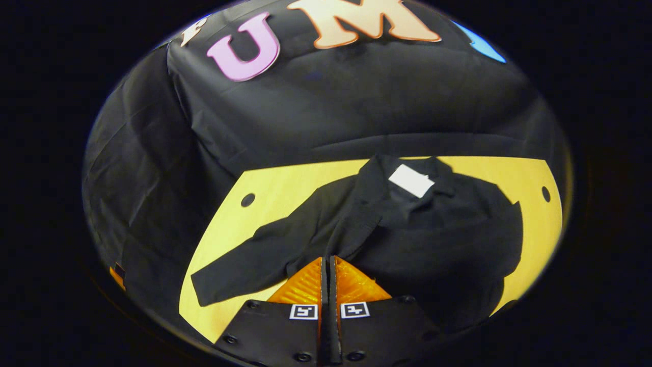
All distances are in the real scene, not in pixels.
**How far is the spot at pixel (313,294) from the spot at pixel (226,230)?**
15.1 inches

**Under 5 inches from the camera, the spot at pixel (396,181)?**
no

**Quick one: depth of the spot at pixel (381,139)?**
19.6 inches

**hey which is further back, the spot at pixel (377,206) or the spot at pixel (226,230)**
the spot at pixel (226,230)

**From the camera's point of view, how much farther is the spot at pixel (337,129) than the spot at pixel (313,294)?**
16.8 inches

